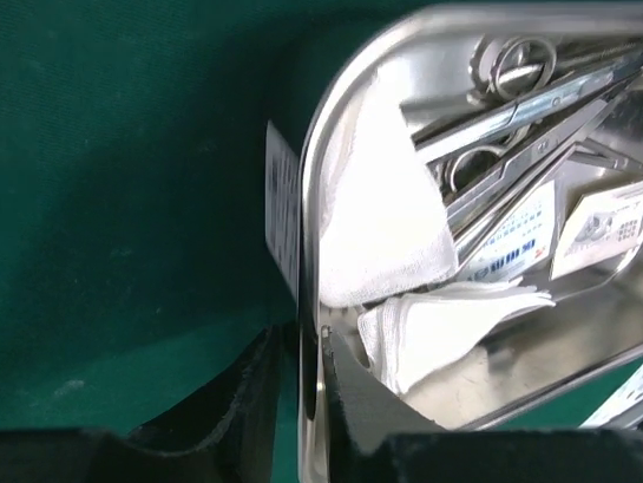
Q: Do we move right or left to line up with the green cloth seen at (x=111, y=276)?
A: Left.
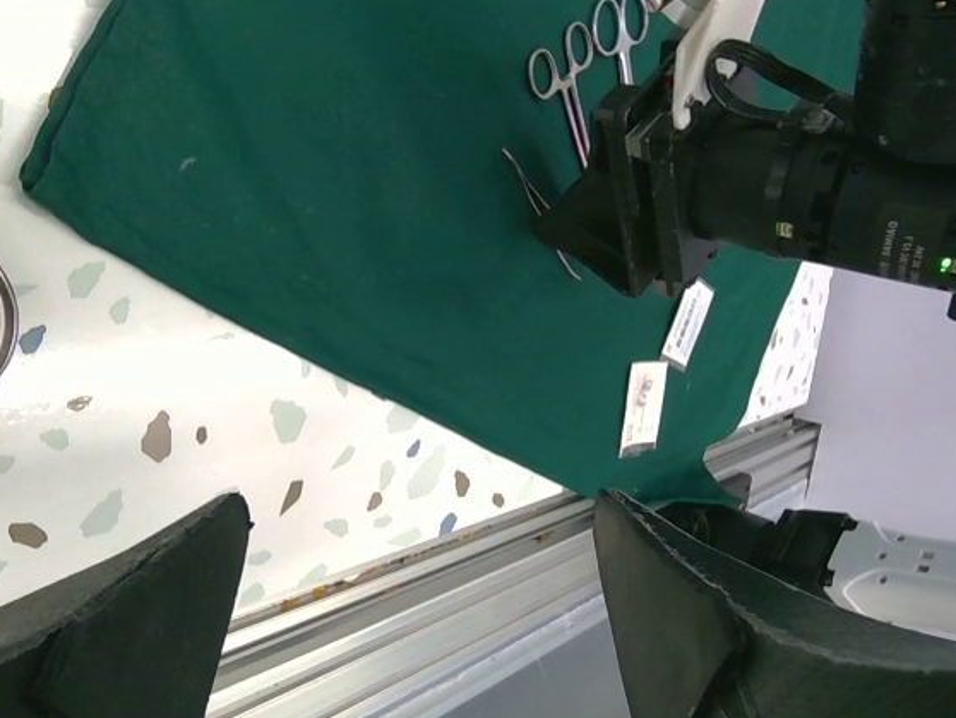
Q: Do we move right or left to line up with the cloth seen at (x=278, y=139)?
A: Left.
